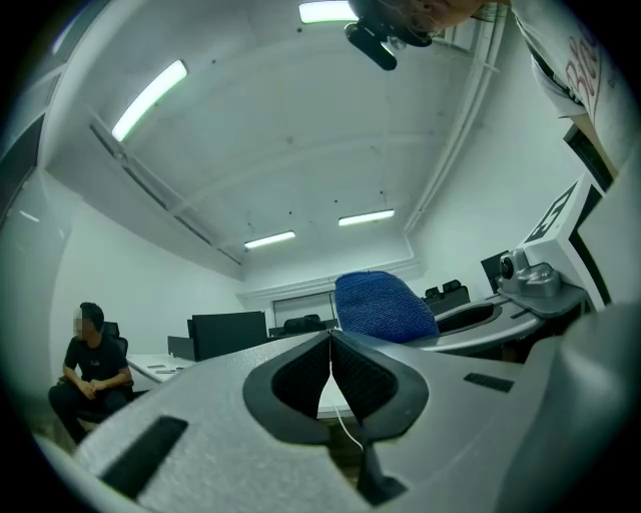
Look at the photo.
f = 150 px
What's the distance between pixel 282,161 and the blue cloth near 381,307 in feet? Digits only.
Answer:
8.3
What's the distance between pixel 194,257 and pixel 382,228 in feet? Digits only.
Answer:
15.8
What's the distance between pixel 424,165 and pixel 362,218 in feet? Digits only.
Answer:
5.6
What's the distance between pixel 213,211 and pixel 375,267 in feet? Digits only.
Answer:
13.0
